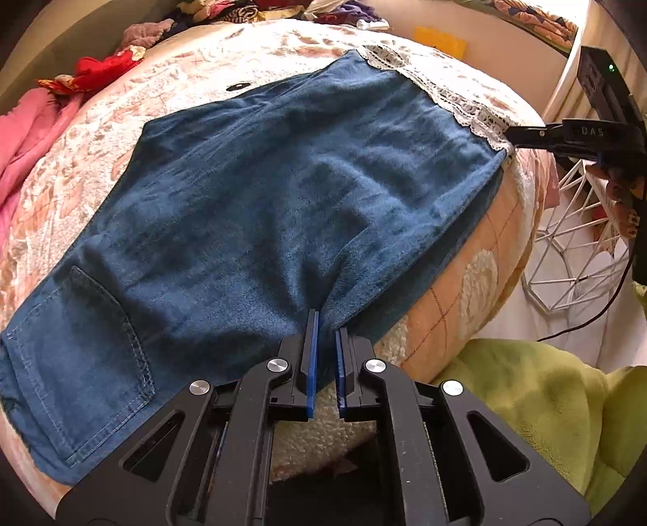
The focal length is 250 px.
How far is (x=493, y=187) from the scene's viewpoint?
0.163 m

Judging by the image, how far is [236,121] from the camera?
0.529 feet

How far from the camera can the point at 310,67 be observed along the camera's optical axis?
24.5 cm

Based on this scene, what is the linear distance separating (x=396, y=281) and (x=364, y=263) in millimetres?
20

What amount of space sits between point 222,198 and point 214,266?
4.1 cm

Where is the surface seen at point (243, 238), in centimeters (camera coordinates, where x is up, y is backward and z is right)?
(1.1, -13.3, -4.4)

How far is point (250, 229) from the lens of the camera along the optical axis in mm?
135

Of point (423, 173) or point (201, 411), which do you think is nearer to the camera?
point (201, 411)

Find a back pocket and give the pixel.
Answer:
[92, 344]

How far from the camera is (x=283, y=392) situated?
6.9 cm

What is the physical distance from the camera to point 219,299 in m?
0.118

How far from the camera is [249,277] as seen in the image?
12.6cm

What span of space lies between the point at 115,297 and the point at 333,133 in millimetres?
178

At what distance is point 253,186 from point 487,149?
191mm

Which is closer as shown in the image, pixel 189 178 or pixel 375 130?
pixel 189 178

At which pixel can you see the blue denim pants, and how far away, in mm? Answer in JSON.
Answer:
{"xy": [258, 211], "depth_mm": 138}

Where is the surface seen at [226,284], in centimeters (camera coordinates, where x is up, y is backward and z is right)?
(-1.3, -12.3, -5.0)

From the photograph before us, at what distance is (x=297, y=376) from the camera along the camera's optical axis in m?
0.075

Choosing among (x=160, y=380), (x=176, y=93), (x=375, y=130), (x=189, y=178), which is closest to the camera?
(x=160, y=380)
